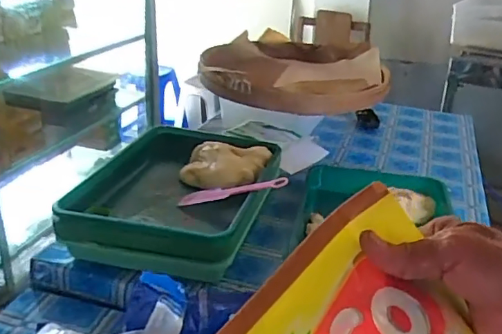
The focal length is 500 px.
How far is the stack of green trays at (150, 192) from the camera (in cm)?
88.5
